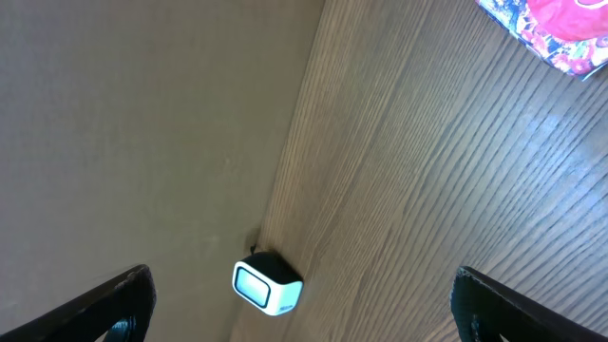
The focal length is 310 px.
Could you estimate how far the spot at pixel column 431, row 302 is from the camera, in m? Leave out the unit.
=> 0.409
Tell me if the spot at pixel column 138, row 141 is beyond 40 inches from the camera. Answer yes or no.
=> No.
